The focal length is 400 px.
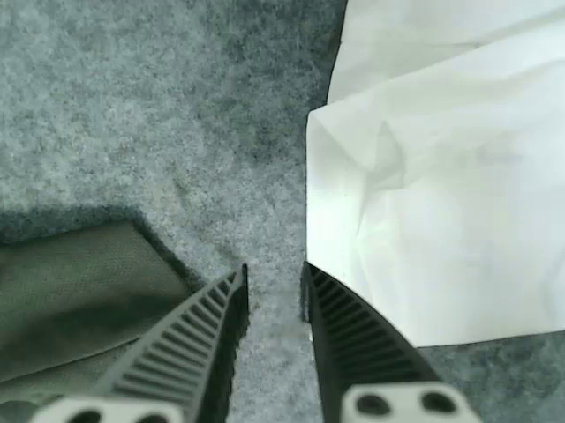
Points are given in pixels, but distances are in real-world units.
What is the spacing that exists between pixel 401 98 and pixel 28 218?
0.153 m

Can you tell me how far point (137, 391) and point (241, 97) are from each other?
103 mm

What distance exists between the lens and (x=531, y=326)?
0.628ft

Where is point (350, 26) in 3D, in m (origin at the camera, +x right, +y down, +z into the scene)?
(0.024, -0.064, 0.137)

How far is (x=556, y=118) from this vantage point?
0.502 ft

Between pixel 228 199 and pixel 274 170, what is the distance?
2.2 centimetres

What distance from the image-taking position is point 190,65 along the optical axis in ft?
0.458

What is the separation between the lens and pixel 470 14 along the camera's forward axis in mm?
137

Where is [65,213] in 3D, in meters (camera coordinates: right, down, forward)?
(-0.086, 0.001, 0.161)

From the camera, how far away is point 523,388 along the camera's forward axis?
8.18 inches

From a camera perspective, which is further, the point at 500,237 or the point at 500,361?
the point at 500,361

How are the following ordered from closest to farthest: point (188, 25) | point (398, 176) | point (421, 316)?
point (188, 25), point (398, 176), point (421, 316)

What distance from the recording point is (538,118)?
0.153m

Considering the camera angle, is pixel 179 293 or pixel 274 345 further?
pixel 274 345

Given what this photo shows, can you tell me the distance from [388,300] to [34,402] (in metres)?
0.154

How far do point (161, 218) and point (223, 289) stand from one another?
0.190 ft

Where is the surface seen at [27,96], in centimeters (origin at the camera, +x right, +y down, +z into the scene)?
(-9.0, -4.1, 14.2)

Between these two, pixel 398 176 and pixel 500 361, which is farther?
pixel 500 361

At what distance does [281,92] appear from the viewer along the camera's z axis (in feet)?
0.475

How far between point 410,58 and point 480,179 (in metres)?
0.057

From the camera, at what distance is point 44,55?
0.137 m

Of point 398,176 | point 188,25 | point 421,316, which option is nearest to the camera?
point 188,25

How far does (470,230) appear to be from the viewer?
17.0cm
